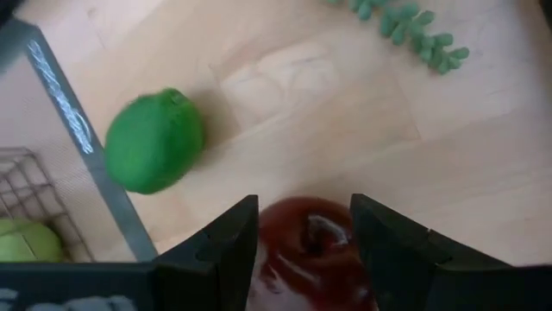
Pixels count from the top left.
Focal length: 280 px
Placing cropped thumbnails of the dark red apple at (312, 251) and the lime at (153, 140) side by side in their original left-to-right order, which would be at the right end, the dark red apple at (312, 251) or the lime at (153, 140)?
the dark red apple
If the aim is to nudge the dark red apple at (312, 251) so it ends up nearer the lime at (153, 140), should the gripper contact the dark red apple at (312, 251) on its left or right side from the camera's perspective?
right
